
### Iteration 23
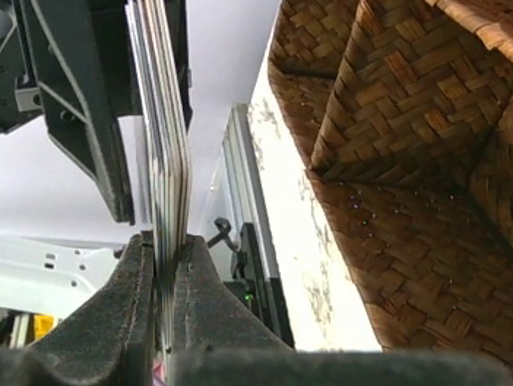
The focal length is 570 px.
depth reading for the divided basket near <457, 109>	24.9 centimeters

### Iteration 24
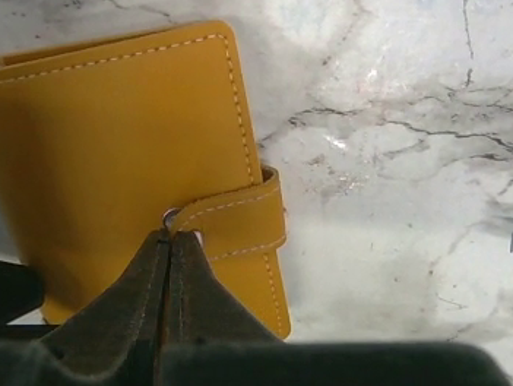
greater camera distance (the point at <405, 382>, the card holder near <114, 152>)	the card holder near <114, 152>
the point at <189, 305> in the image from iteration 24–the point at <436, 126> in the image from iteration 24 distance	10.1 centimeters
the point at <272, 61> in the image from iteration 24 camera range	15.6 centimeters
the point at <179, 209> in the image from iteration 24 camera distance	15.7 centimeters
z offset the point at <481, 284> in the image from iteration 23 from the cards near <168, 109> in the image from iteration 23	8.8 centimeters
